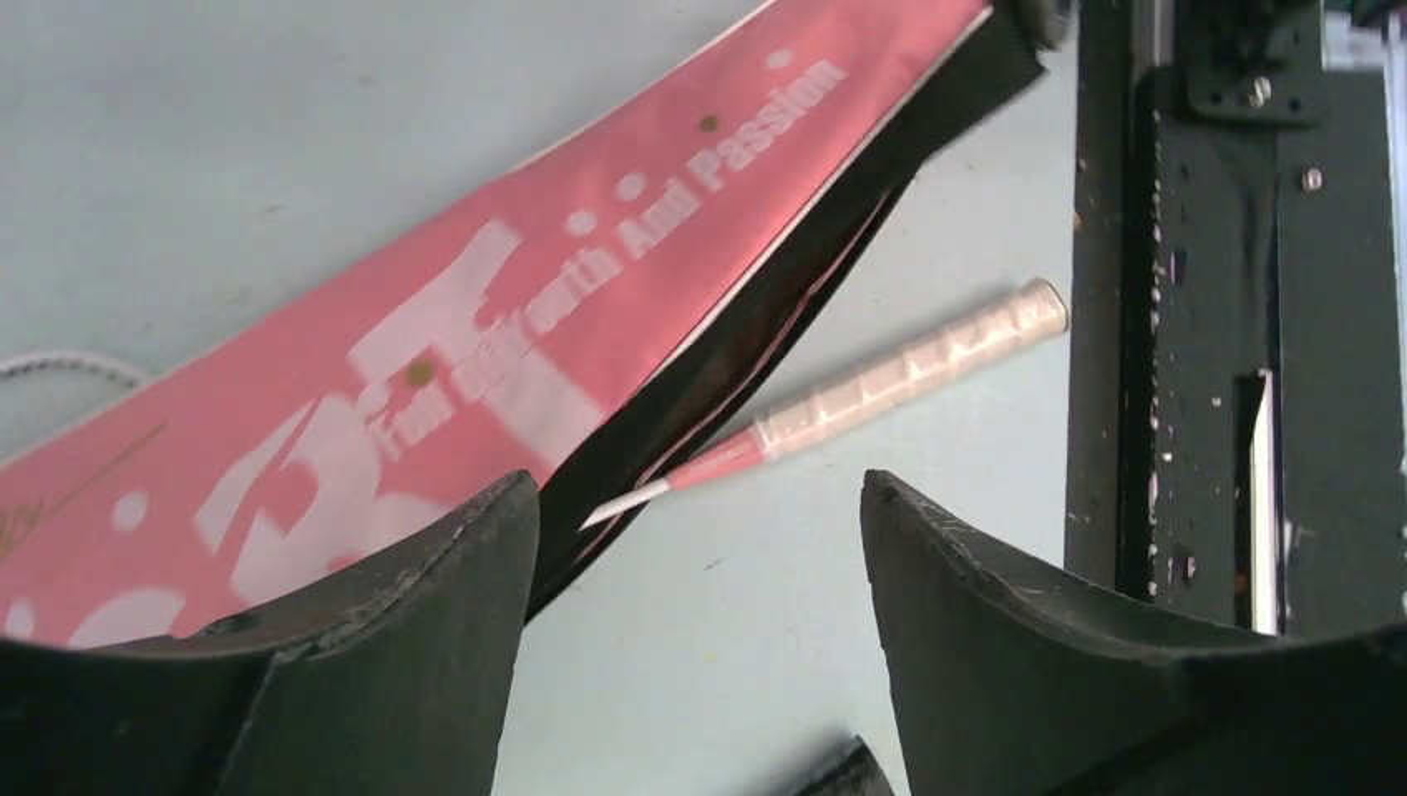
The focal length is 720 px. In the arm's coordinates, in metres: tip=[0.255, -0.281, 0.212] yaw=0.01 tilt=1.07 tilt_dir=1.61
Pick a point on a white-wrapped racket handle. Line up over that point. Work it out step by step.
White-wrapped racket handle: pixel (1017, 322)
Going straight down, the gripper lands at: (725, 513)
Offset right in the picture ≈ 0.150 m
Offset up in the picture ≈ 0.096 m
Picture right, in the arm's axes = (cos(yaw), sin(yaw)) = (cos(0.01), sin(0.01)) = (1.000, 0.010)
Picture up, in the arm's axes = (-sin(yaw), cos(yaw)) = (-0.010, 1.000)
Move = offset right × picture right + offset up × picture up = 0.150 × (1.000, 0.010) + 0.096 × (-0.010, 1.000) = (0.149, 0.098) m
Goal = tip + move = (0.255, -0.281) + (0.149, 0.098) = (0.404, -0.183) m
Length of the move = √(0.149² + 0.098²) = 0.178 m
Already lined up (within 0.02 m)? 0.178 ≥ 0.02, so no
